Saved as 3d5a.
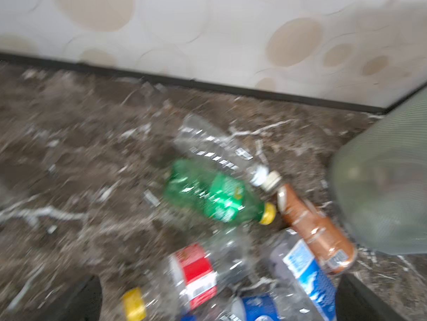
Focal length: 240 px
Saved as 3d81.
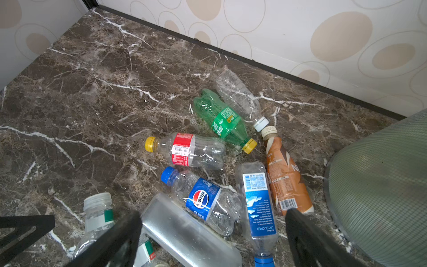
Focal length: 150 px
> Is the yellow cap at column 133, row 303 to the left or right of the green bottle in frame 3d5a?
Left.
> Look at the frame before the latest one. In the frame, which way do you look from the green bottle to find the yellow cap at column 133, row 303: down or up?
Down.
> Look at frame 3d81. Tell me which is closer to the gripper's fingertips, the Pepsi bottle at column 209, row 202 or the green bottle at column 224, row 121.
The Pepsi bottle.
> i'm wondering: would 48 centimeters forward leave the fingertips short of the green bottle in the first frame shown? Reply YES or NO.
NO.
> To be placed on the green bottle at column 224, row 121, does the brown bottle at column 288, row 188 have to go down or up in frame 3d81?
Up.
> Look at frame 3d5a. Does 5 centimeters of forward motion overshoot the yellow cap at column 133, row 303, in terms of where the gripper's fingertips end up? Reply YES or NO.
NO.
